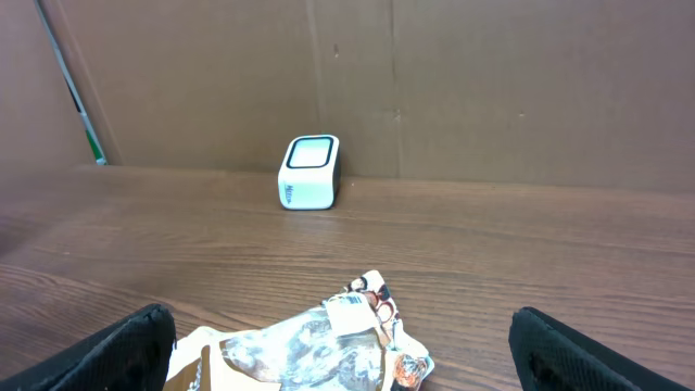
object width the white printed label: 37 millimeters.
